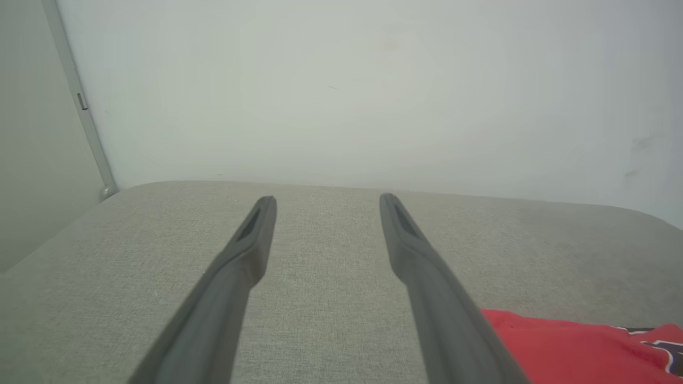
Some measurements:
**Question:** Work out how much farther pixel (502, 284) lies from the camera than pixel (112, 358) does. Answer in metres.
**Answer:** 0.100 metres.

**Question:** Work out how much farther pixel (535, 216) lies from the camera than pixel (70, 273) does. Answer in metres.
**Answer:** 0.180 metres.

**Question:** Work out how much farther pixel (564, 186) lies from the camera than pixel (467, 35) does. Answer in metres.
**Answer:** 0.167 metres.

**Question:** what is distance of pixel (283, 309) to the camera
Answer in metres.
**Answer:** 0.252 metres.

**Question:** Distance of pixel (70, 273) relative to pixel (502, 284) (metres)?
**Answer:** 0.487 metres.

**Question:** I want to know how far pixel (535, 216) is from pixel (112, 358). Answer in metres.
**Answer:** 0.592 metres.

